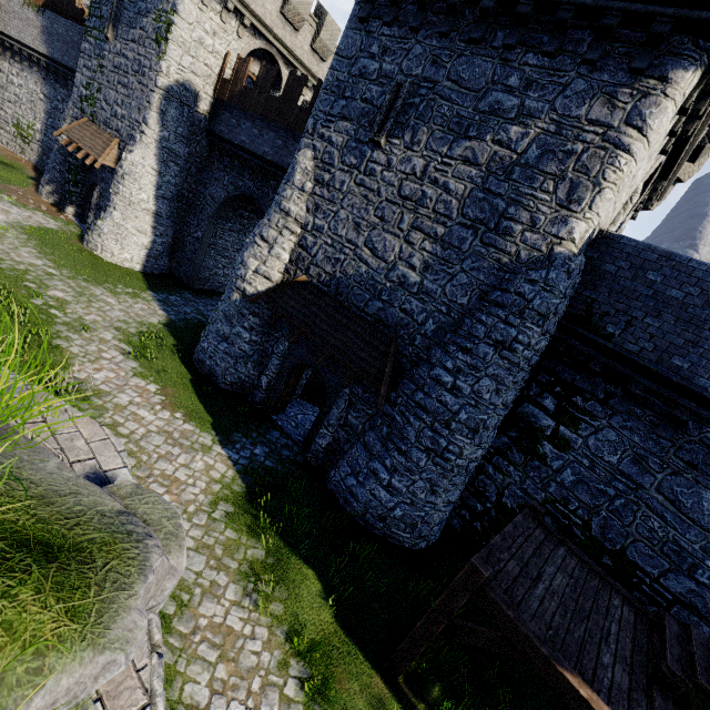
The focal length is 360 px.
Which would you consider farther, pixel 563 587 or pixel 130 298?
pixel 130 298

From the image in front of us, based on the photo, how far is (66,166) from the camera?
74.0ft

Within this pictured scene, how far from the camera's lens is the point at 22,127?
26875mm

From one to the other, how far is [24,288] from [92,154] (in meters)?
9.83

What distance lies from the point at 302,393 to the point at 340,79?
1197 centimetres

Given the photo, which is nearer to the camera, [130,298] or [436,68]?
[436,68]

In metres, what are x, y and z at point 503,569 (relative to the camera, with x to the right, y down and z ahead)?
(2.75, 3.99, 6.60)

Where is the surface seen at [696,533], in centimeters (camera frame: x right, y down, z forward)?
(788, 411, 820)

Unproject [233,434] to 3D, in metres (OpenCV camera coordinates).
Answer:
(-4.02, 2.62, 11.73)

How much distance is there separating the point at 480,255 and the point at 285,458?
8.68 m

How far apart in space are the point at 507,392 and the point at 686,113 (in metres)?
7.41

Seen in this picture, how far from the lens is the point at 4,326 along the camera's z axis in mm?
11164

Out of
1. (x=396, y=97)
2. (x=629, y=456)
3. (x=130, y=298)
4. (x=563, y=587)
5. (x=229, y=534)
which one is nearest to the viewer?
(x=563, y=587)

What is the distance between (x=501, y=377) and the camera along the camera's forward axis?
9.02 m

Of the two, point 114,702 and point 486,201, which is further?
point 486,201

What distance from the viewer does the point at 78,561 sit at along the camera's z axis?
1.70 m

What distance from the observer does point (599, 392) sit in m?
9.55

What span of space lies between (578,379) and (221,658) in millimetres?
10276

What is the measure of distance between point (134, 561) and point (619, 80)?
1168 cm

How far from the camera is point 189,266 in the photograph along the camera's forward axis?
21484mm

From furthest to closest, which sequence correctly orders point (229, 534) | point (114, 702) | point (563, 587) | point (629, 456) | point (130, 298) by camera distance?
point (130, 298) → point (629, 456) → point (229, 534) → point (563, 587) → point (114, 702)

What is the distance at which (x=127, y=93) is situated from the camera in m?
18.5

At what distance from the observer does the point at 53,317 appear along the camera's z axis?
1271cm
